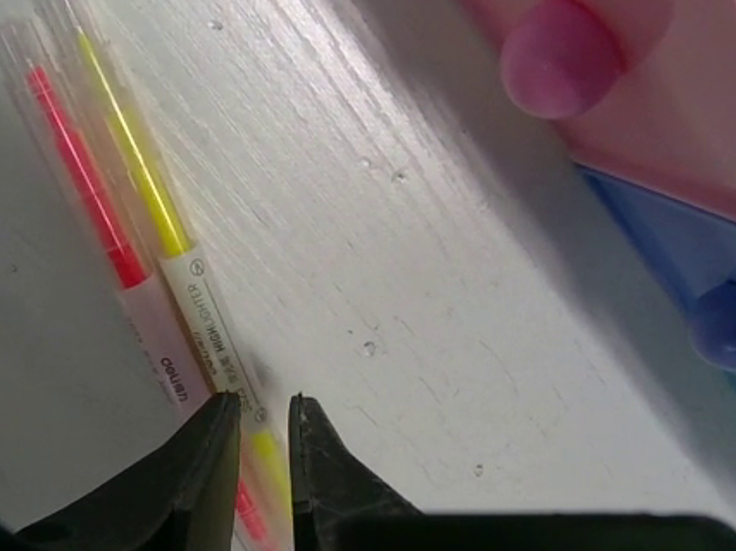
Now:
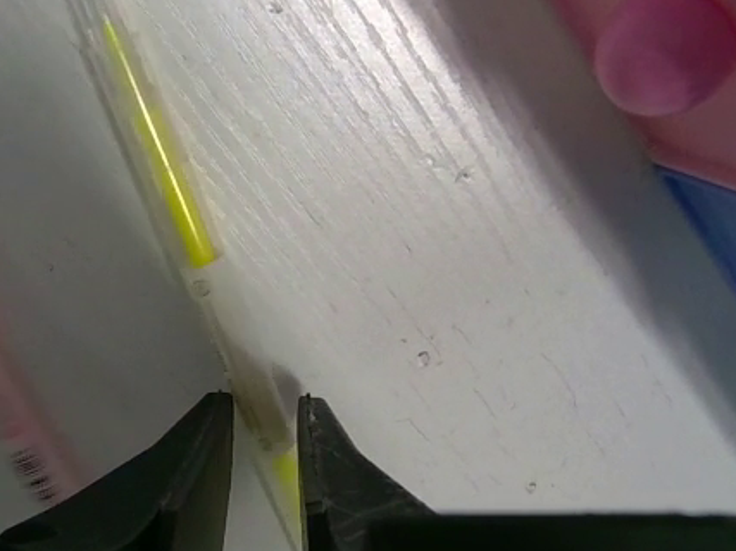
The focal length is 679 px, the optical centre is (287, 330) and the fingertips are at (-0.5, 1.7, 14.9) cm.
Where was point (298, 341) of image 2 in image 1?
[252, 334]
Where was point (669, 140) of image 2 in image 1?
[582, 140]
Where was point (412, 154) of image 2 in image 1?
[350, 157]
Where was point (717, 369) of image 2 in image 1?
[647, 353]
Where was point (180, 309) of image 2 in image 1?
[148, 303]
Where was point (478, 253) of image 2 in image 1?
[416, 249]
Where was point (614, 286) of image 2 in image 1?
[545, 277]
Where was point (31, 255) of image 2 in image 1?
out of view
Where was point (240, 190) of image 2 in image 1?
[190, 192]
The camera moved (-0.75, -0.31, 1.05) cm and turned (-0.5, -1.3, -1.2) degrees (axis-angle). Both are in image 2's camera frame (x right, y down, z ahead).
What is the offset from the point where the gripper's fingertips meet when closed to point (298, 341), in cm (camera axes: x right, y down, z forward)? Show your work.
Match in image 1: (252, 334)
Lens distortion: small
Corrected for the turn = (252, 334) rotated by (0.5, 1.3, 1.2) degrees = (267, 328)
Parallax in x = 267 - 298 = -31 px
Pixels from centre = 267 - 287 = -20 px
Depth = (focal length * move right - pixels from centre * move ahead) / parallax = (679 * (-0.75) - (-20) * 1.05) / (-31) = (-509.25 - (-21)) / (-31) = -488.25 / (-31) = 15.8 cm
Right of the camera = (x - centre x) * depth / focal length = (298 - 287) * 15.8 / 679 = 0.3 cm
Down from the camera = (y - centre y) * depth / focal length = (341 - 330) * 15.8 / 679 = 0.3 cm
Offset = (right, down, depth) - fingertips = (0.3, 0.3, 15.8) - (-0.5, 1.7, 14.9) = (0.8, -1.4, 0.9) cm
Between the fingers? no
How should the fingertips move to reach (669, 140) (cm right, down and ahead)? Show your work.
Match in image 1: (582, 140)
Lens distortion: small
Corrected for the turn = (582, 140) rotated by (0.5, 1.3, 1.2) degrees = (605, 138)
Parallax in x = 605 - 669 = -64 px
Pixels from centre = 605 - 287 = 318 px
Depth = (focal length * move right - pixels from centre * move ahead) / parallax = (679 * (-0.75) - 318 * 1.05) / (-64) = (-509.25 - 333.9) / (-64) = -843.15 / (-64) = 13.2 cm
Right of the camera = (x - centre x) * depth / focal length = (669 - 287) * 13.2 / 679 = 7.4 cm
Down from the camera = (y - centre y) * depth / focal length = (140 - 330) * 13.2 / 679 = -3.7 cm
Offset = (right, down, depth) - fingertips = (7.4, -3.7, 13.2) - (-0.5, 1.7, 14.9) = (7.9, -5.4, -1.7) cm
Between the fingers? no
